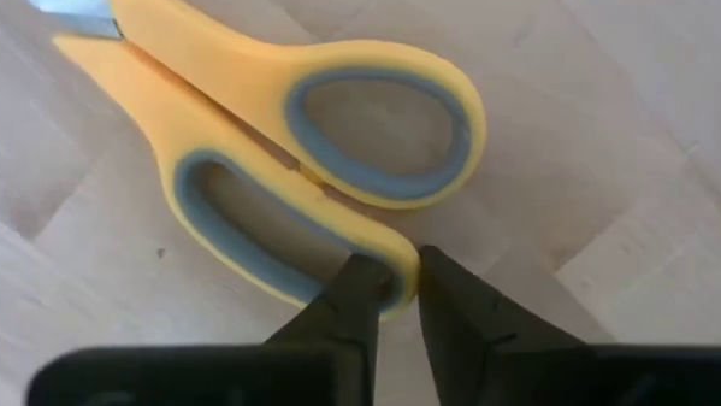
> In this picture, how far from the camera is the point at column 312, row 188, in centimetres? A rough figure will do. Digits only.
10
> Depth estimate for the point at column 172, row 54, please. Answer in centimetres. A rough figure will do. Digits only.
9
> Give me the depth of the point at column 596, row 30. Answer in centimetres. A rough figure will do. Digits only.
9
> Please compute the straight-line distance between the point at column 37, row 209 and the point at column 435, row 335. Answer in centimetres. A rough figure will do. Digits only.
11
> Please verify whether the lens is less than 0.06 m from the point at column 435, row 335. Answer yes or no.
no
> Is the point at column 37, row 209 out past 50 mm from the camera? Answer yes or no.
yes
